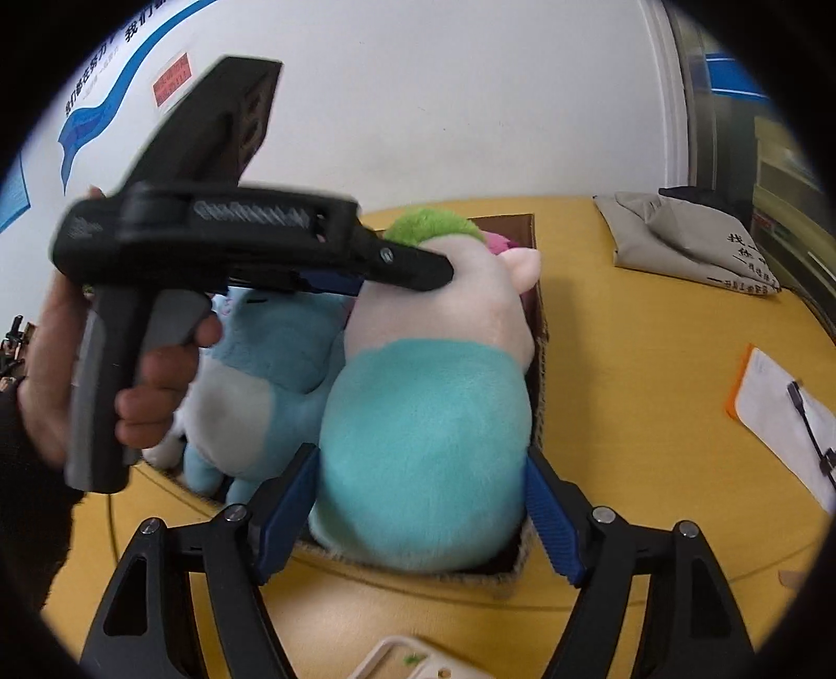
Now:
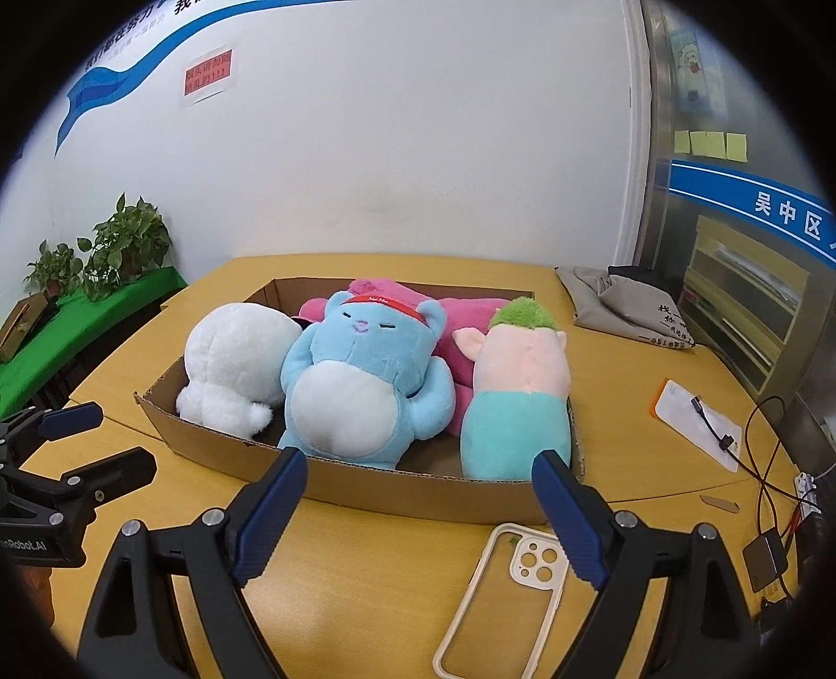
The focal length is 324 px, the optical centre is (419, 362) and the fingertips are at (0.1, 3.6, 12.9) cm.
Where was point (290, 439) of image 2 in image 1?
[197, 465]
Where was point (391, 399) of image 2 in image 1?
[263, 399]
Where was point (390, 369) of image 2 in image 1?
[259, 359]
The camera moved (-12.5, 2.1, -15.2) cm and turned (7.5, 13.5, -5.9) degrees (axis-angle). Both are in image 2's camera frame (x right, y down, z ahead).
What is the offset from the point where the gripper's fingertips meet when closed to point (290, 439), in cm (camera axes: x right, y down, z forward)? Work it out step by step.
Same point in image 1: (197, 465)
Lens distortion: too large to triangulate
Depth by eye ≈ 29.1 cm
Right of the camera ≈ -12.5 cm
Down from the camera ≈ 7.5 cm
Offset = (right, down, depth) - fingertips = (-12.5, 7.5, 29.1) - (0.1, 3.6, 12.9) = (-12.6, 3.9, 16.2) cm
Between the fingers? no
